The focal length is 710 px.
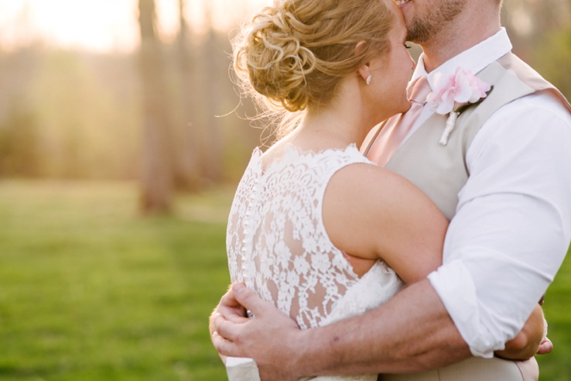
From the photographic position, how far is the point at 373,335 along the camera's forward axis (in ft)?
6.82

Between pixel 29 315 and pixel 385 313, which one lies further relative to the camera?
pixel 29 315

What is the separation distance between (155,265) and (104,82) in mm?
32809

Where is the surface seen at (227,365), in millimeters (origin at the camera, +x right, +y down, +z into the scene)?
(-192, 583, 2370)

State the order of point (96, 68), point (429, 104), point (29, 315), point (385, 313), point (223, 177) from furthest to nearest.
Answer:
point (96, 68) → point (223, 177) → point (29, 315) → point (429, 104) → point (385, 313)

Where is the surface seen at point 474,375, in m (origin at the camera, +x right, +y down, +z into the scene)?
(0.61, 0.59, 2.29)

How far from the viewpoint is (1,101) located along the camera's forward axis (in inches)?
1424

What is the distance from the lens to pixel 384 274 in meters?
2.20

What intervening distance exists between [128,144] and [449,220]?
32201 mm

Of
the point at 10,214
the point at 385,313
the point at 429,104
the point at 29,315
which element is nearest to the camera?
the point at 385,313

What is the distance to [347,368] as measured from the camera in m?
2.15

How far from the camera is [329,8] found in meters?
2.27

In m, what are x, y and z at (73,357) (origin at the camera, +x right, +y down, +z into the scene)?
(-1.96, 1.54, 6.55)

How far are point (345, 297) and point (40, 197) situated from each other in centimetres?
2018

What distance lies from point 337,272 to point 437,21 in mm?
1142

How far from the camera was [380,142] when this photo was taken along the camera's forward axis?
9.16 ft

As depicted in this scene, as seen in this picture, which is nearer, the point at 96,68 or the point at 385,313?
the point at 385,313

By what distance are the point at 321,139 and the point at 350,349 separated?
0.68m

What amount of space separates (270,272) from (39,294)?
7305 millimetres

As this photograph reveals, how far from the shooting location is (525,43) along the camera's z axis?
28132mm

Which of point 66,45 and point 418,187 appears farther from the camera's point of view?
point 66,45

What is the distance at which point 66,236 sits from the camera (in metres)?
13.4

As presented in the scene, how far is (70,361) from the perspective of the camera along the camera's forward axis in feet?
21.1
